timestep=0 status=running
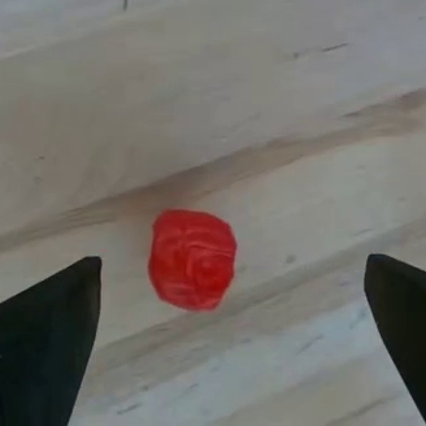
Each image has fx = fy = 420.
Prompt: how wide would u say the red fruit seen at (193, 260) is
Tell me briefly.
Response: Something like 24 millimeters.

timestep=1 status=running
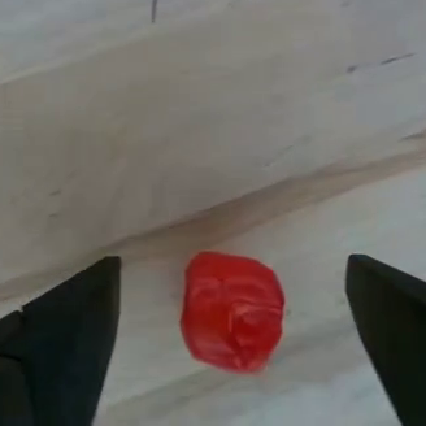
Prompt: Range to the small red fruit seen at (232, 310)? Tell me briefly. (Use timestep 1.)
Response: About 94 millimeters.

